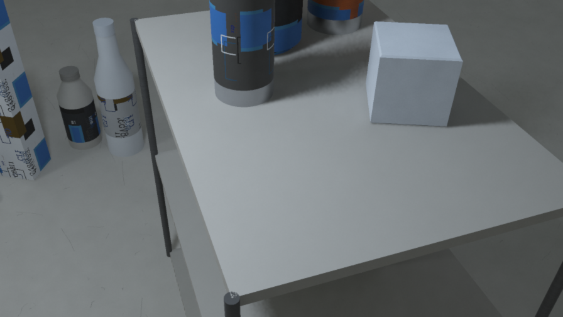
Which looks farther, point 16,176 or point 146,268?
point 16,176

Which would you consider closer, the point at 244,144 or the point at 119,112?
the point at 244,144

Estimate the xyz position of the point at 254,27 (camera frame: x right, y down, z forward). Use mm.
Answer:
(-20, -94, 396)

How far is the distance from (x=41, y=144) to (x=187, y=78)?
0.529 m

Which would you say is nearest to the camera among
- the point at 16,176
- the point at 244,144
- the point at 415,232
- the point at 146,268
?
the point at 415,232

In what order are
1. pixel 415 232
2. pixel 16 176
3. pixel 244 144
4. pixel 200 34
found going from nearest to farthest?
1. pixel 415 232
2. pixel 244 144
3. pixel 200 34
4. pixel 16 176

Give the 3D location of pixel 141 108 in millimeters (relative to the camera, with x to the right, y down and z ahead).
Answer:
(-268, -95, 1059)

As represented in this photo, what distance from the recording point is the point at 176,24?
549 mm

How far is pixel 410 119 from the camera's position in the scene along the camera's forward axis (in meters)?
0.417

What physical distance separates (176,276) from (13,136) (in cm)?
34.2

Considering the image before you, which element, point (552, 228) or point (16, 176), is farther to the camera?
point (16, 176)

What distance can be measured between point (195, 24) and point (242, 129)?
0.188m

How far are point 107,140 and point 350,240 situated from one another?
0.705 meters

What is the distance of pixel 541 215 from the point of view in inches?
13.76

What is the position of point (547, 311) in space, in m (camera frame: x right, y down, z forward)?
(0.207, 0.118, 0.430)

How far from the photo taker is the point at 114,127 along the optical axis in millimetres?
904

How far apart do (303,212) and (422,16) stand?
3.945 ft

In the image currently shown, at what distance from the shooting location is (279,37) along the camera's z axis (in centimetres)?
48.9

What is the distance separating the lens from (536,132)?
1.027 meters

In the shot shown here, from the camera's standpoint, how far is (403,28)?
16.58 inches

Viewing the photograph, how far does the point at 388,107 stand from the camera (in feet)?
1.352

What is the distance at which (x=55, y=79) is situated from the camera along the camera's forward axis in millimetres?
1136

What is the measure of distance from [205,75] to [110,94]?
442mm
